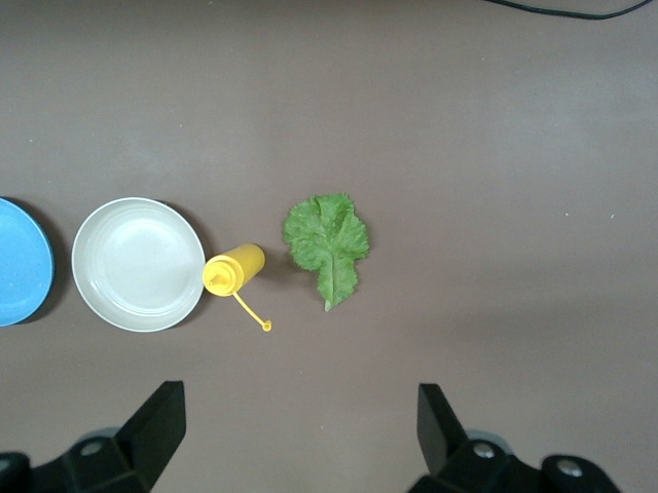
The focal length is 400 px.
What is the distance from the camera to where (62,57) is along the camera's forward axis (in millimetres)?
562

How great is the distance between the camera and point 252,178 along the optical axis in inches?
22.73

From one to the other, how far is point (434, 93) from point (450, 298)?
0.295 m

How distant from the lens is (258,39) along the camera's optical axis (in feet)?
1.806

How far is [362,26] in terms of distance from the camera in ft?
1.786

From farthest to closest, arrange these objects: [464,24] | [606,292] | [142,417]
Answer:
[606,292]
[464,24]
[142,417]

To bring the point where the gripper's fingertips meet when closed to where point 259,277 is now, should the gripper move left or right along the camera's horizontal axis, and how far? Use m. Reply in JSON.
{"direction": "left", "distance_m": 0.097}

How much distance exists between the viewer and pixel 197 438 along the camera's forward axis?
63.7 cm

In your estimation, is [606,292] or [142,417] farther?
[606,292]

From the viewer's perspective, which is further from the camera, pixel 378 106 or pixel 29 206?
pixel 29 206

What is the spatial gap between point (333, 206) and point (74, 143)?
1.286ft

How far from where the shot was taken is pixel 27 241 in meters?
0.584

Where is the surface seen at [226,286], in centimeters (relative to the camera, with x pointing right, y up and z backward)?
(-11.7, -4.2, -44.5)

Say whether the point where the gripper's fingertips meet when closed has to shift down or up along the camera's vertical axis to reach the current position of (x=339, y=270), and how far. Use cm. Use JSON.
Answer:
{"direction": "up", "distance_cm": 2.8}

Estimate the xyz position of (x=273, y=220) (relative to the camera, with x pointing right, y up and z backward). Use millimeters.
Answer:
(-84, 41, -585)

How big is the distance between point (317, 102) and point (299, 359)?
383 millimetres

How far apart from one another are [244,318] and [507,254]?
1.325 feet

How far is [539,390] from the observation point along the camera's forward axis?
607 mm

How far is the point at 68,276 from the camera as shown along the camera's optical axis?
60.6cm

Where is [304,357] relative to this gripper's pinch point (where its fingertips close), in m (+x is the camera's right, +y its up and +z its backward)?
(-0.030, -0.109, -0.449)

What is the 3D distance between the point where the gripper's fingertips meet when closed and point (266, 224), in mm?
441

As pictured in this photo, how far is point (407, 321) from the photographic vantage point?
0.599 meters

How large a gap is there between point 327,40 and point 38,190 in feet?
1.573

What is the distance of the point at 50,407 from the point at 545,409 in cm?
78.5

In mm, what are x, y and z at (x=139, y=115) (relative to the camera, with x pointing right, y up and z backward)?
(-277, 192, -570)

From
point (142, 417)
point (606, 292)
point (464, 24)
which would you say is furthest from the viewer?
point (606, 292)
